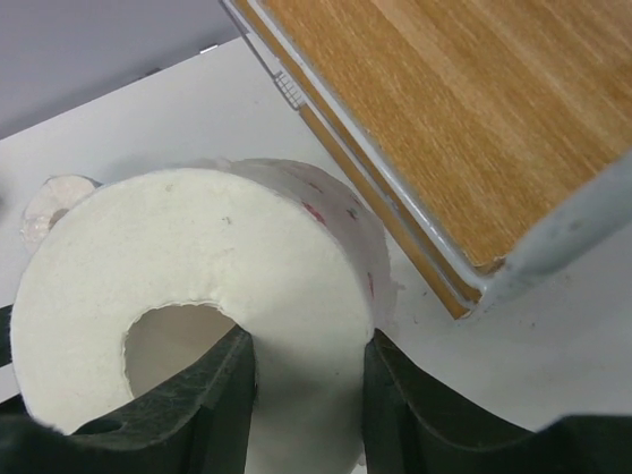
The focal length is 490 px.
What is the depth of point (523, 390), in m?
0.47
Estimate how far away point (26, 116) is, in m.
0.67
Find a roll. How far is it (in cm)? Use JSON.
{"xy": [63, 189], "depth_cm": 52.0}
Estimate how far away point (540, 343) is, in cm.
46.8
